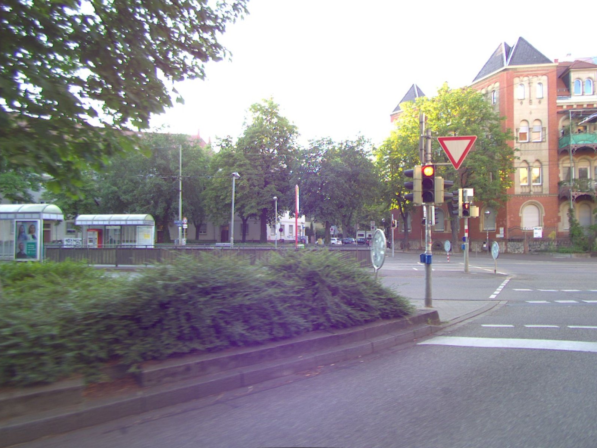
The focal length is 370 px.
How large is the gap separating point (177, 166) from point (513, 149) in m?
34.0

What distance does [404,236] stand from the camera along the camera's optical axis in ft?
138

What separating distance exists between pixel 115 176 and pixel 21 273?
3634 centimetres

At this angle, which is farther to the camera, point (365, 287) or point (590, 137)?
point (590, 137)

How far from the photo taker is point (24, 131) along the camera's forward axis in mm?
4916

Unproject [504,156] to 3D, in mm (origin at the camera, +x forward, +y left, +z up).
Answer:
(31456, -17716, 5554)

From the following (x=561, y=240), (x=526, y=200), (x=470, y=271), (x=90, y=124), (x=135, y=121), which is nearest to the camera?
(x=135, y=121)

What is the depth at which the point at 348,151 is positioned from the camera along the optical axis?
103ft

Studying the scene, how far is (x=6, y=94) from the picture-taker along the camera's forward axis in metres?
4.18

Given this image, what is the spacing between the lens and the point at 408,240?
44.9m

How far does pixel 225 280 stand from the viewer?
473cm

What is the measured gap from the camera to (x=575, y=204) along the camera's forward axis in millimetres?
33726

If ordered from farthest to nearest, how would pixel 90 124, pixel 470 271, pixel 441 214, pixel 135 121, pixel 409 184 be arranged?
pixel 441 214 → pixel 470 271 → pixel 409 184 → pixel 90 124 → pixel 135 121

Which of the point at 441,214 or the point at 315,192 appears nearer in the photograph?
the point at 315,192

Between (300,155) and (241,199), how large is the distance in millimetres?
7689

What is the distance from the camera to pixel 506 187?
34.3 m

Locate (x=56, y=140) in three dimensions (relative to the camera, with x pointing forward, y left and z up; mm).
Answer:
(4908, 3201, 1061)

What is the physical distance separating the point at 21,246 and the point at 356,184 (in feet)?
79.9

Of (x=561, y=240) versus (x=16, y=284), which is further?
(x=561, y=240)

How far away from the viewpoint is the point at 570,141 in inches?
1257

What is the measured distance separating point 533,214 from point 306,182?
2170 centimetres

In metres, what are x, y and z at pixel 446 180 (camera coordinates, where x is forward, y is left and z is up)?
(31.65, -12.78, 3.65)

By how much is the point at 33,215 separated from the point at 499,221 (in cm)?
3610
